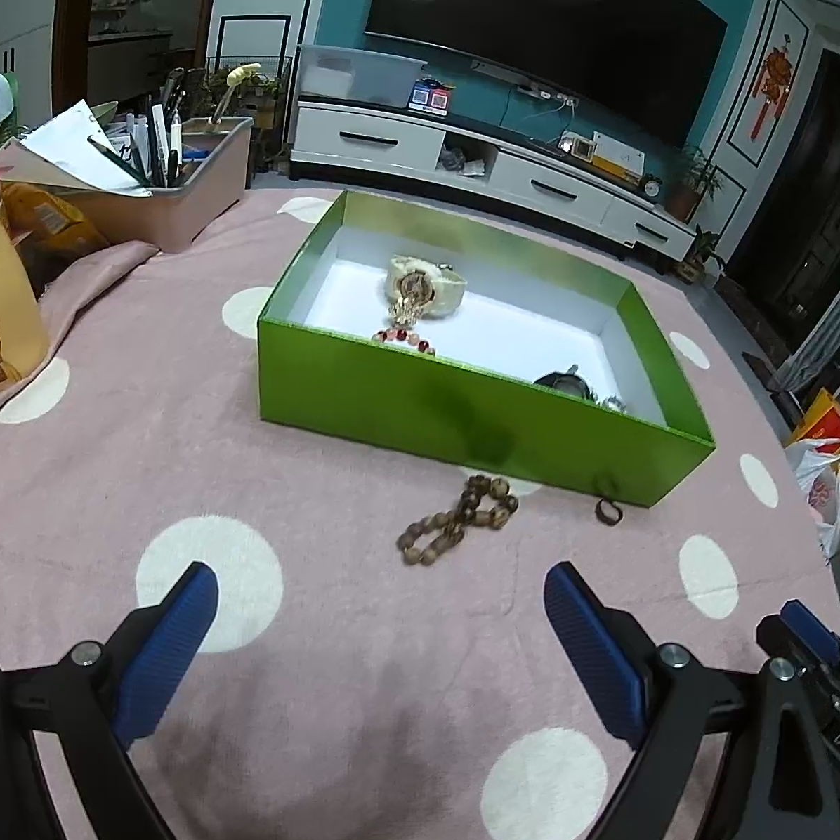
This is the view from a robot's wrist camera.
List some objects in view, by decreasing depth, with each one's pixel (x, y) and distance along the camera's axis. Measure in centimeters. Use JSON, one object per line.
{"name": "white box", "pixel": [621, 159], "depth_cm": 159.8}
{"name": "white tv cabinet", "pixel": [407, 145], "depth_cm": 145.0}
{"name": "black wristwatch", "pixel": [569, 383], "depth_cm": 28.3}
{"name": "brown bead bracelet", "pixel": [453, 524], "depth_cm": 22.0}
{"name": "green box", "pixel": [321, 370], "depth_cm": 21.0}

